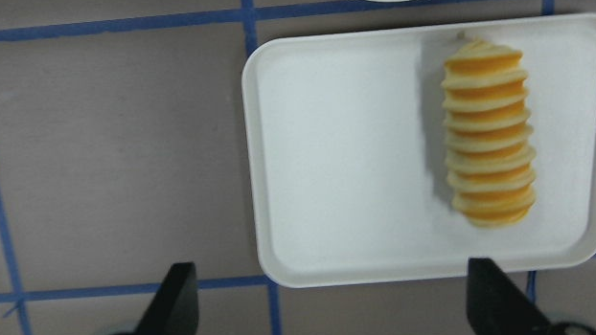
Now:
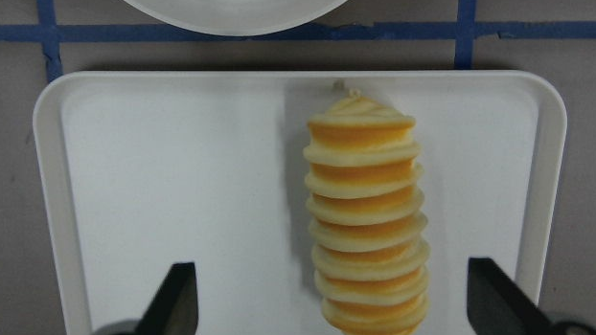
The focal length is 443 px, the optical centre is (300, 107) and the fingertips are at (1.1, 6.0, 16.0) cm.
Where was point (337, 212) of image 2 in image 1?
[473, 122]
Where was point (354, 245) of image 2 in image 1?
[486, 146]
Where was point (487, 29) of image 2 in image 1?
out of view
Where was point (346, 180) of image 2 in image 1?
[480, 97]
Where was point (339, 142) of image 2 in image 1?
[474, 70]
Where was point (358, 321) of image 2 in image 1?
[489, 206]
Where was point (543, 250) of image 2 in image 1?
out of view
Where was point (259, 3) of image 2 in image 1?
out of view
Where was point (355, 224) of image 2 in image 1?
[487, 130]
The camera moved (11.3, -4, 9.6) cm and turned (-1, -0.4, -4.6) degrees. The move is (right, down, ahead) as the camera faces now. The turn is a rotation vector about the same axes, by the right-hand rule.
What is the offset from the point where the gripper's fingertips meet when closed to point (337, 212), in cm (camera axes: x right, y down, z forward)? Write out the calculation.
In image 1: (473, 122)
Lens distortion: small
With the camera's turn undone = (473, 122) rotated by (1, 0.4, 4.6) degrees = (475, 128)
Disparity in x = 475 − 337 = 138 px
Pixels from centre = 475 − 300 = 175 px
Depth = (focal length × move right − pixels from centre × move ahead) / disparity = (443 × 11.3 − 175 × 9.6) / 138 = (5005.9 − 1680) / 138 = 3325.9 / 138 = 24.1 cm
Right of the camera = (x − centre x) × depth / focal length = (337 − 300) × 24.1 / 443 = 2.0 cm
Down from the camera = (y − centre y) × depth / focal length = (212 − 107) × 24.1 / 443 = 5.7 cm
From the fingertips = (right, down, depth) − fingertips = (2.0, 5.7, 24.1) − (1.1, 6.0, 16.0) = (0.9, -0.3, 8.1) cm
Between the fingers? no
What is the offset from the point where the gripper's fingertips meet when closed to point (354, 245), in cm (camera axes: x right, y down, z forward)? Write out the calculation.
In image 1: (486, 146)
Lens distortion: small
With the camera's turn undone = (486, 146) rotated by (1, 0.4, 4.6) degrees = (486, 153)
Disparity in x = 486 − 354 = 132 px
Pixels from centre = 486 − 300 = 186 px
Depth = (focal length × move right − pixels from centre × move ahead) / disparity = (443 × 11.3 − 186 × 9.6) / 132 = (5005.9 − 1785.6) / 132 = 3220.3 / 132 = 24.4 cm
Right of the camera = (x − centre x) × depth / focal length = (354 − 300) × 24.4 / 443 = 3.0 cm
Down from the camera = (y − centre y) × depth / focal length = (245 − 107) × 24.4 / 443 = 7.6 cm
From the fingertips = (right, down, depth) − fingertips = (3.0, 7.6, 24.4) − (1.1, 6.0, 16.0) = (1.9, 1.6, 8.4) cm
Between the fingers? no
